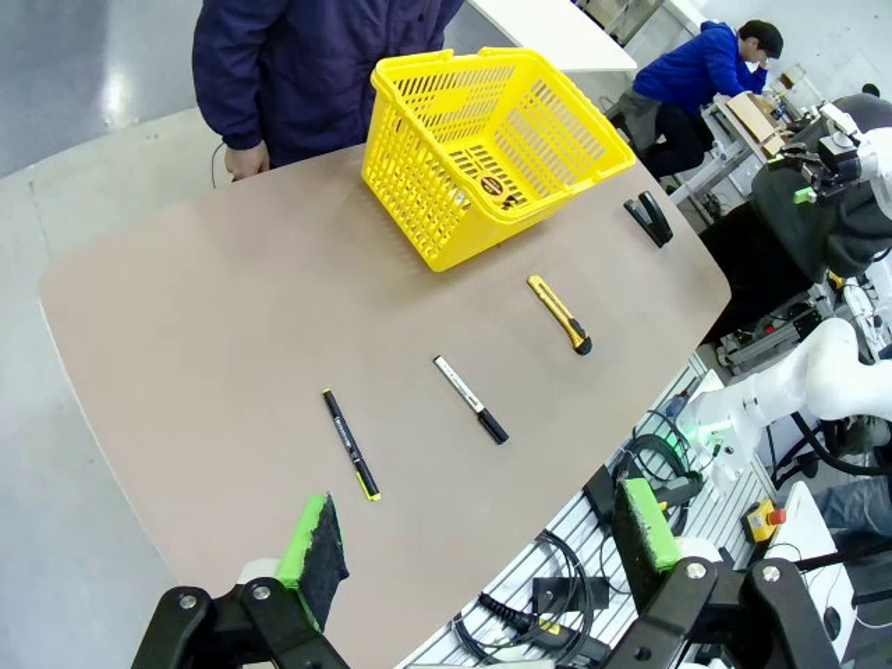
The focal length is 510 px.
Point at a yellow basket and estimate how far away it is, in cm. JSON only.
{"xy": [420, 183], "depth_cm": 58.5}
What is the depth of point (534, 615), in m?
0.677
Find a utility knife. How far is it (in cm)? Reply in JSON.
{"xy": [558, 314], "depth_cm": 75.0}
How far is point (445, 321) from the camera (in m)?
0.667
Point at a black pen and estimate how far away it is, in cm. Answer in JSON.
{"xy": [350, 443], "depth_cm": 53.9}
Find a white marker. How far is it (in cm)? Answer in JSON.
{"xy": [470, 399], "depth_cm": 62.6}
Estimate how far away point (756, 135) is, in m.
1.850
